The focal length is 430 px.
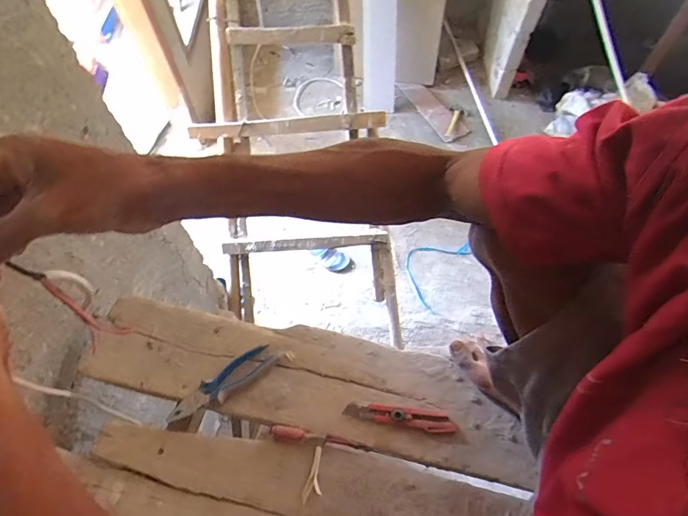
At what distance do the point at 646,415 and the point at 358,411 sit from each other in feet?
1.591

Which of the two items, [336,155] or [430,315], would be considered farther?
[430,315]

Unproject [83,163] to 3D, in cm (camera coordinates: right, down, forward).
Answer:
(-16.6, -6.0, 27.3)

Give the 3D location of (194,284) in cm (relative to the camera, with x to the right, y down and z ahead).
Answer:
(-52.7, 9.4, 150.8)

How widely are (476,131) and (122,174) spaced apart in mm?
2542

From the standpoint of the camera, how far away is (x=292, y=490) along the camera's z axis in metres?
0.639

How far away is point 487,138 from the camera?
2.592 metres

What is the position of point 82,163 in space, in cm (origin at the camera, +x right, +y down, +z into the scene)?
(-16.7, -6.0, 27.3)

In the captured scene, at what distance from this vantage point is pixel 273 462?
2.145 ft

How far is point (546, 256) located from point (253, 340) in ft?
1.837

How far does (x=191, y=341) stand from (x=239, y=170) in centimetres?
53.7

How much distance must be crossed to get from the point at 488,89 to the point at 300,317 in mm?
1796

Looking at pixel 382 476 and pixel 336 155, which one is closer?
pixel 336 155

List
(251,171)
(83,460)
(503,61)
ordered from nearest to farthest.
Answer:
1. (251,171)
2. (83,460)
3. (503,61)

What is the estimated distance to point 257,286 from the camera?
204.3cm

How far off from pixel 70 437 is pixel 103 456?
19.3 cm

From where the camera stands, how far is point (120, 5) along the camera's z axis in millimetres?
1884

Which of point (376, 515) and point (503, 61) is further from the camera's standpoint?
point (503, 61)

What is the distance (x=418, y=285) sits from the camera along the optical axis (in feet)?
6.746

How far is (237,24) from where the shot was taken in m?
1.481

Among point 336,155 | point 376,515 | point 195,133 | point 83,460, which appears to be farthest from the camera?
point 195,133

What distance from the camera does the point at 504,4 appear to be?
2.446 meters

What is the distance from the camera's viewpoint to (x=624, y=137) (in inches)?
9.07
